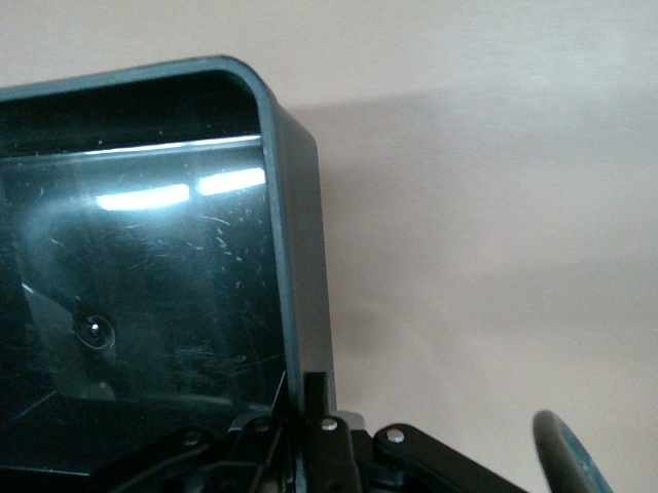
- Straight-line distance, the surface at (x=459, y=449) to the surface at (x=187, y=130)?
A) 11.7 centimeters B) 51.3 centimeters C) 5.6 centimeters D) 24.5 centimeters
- D
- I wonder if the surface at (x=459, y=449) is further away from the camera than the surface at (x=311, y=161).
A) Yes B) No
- A
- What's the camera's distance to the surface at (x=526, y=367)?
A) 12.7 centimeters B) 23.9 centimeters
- B
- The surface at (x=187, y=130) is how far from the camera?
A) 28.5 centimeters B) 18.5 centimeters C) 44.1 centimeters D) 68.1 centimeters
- B
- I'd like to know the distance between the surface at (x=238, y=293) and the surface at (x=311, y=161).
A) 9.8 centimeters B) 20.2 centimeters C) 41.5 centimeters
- A
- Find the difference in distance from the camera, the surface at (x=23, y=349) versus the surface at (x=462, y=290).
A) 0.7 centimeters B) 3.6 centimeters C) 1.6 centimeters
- B
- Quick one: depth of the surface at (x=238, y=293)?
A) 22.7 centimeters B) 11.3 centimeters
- A
